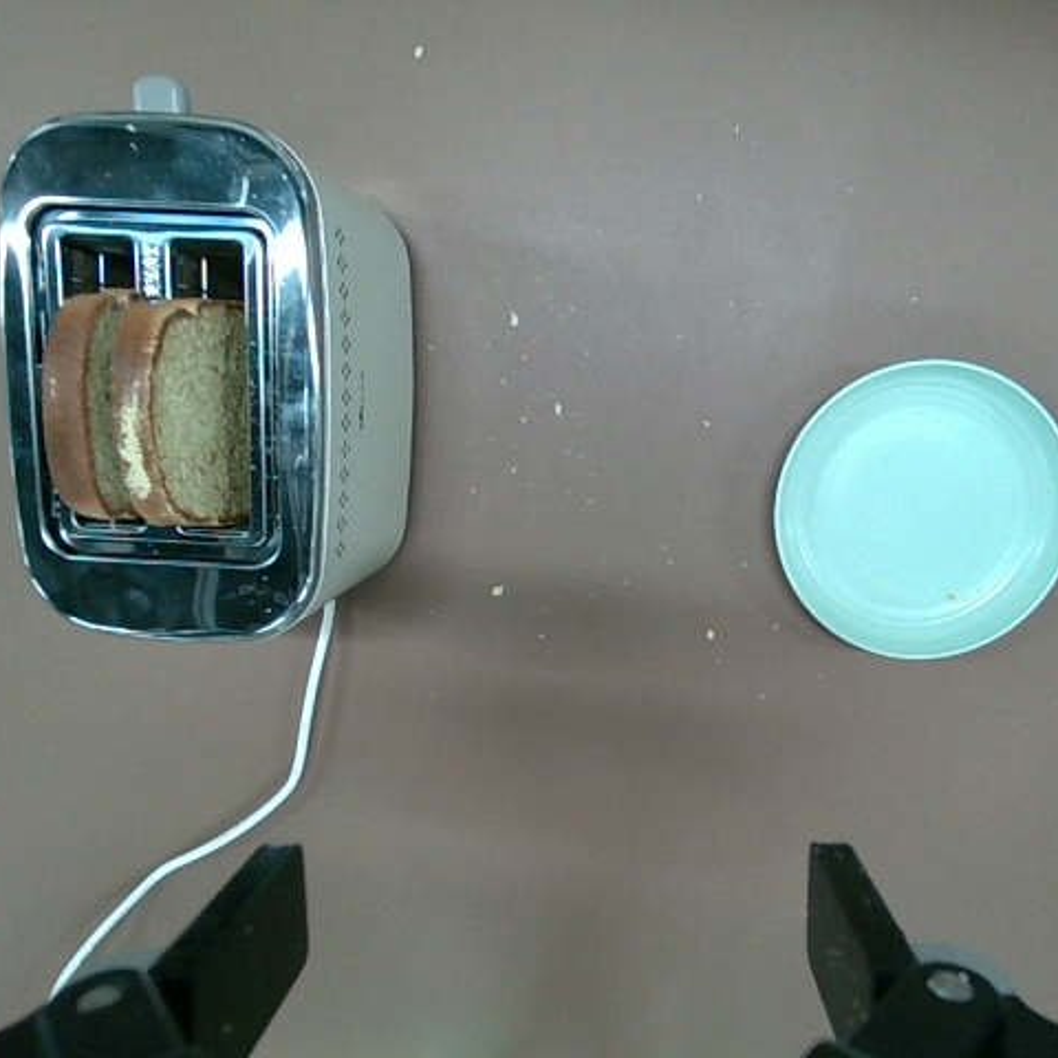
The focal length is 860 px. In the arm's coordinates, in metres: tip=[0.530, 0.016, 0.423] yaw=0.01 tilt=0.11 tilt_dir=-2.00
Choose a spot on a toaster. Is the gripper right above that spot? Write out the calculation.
Toaster: at (157, 199)
Going straight down, the gripper lands at: (627, 512)
Error right in the image ≈ -0.203 m
Error up in the image ≈ 0.176 m
Image right, in the arm's axes = (cos(yaw), sin(yaw)) = (cos(0.01), sin(0.01)) = (1.000, 0.010)
Image up, in the arm's axes = (-sin(yaw), cos(yaw)) = (-0.010, 1.000)
Move = error right × image right + error up × image up = -0.203 × (1.000, 0.010) + 0.176 × (-0.010, 1.000) = (-0.205, 0.174) m
New position = tip + move = (0.530, 0.016) + (-0.205, 0.174) = (0.325, 0.190) m
Length of the move = √((-0.205)² + 0.174²) = 0.269 m
Lined up (within 0.02 m)? 0.269 ≥ 0.02, so no
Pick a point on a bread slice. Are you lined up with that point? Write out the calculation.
Bread slice: at (181, 351)
Going straight down, the gripper lands at: (627, 512)
Error right in the image ≈ -0.190 m
Error up in the image ≈ 0.107 m
Image right, in the arm's axes = (cos(yaw), sin(yaw)) = (cos(0.01), sin(0.01)) = (1.000, 0.010)
Image up, in the arm's axes = (-sin(yaw), cos(yaw)) = (-0.010, 1.000)
Move = error right × image right + error up × image up = -0.190 × (1.000, 0.010) + 0.107 × (-0.010, 1.000) = (-0.191, 0.105) m
New position = tip + move = (0.530, 0.016) + (-0.191, 0.105) = (0.339, 0.121) m
Length of the move = √((-0.191)² + 0.105²) = 0.218 m
Lined up (within 0.02 m)? 0.218 ≥ 0.02, so no
